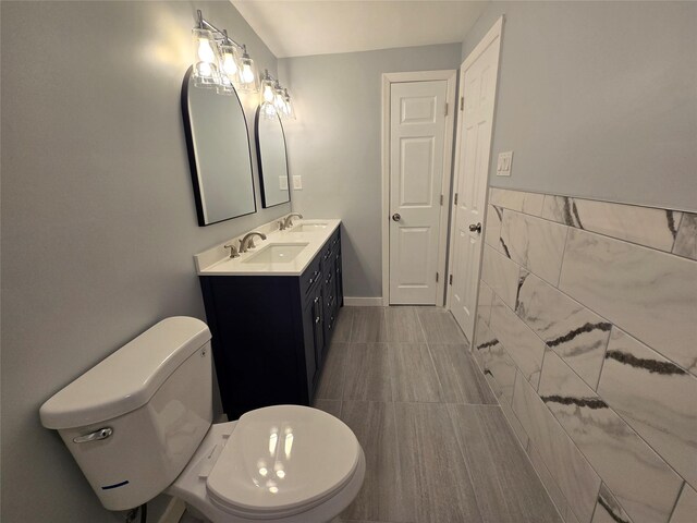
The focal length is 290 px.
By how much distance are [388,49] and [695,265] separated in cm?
251

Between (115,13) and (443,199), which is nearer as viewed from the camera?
(115,13)

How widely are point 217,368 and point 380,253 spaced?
178 centimetres

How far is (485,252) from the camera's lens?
186 centimetres

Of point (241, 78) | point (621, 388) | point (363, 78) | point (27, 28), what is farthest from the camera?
point (363, 78)

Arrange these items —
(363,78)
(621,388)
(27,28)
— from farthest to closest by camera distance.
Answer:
(363,78) → (621,388) → (27,28)

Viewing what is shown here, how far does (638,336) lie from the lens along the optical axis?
77cm

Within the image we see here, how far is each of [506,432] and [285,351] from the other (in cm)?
123

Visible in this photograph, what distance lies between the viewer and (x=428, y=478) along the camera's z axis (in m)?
1.29

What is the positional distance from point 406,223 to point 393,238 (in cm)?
18

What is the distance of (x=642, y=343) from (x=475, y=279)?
1.28m

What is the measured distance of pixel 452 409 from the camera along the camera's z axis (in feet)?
5.45

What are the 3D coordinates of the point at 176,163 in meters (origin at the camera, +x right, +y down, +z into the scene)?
(-0.74, -0.42, 1.23)

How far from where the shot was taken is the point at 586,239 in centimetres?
96

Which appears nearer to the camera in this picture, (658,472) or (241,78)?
(658,472)

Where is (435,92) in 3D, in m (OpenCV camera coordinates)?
(0.73, -1.42, 2.40)

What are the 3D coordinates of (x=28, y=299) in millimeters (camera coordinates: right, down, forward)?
(-754, 89, 674)

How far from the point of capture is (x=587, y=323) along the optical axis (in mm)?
955

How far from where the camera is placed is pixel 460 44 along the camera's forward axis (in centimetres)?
229

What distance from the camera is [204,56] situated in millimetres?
1231

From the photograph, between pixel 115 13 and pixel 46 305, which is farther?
pixel 115 13

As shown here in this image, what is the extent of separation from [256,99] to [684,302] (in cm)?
235

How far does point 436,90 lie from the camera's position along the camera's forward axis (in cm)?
239
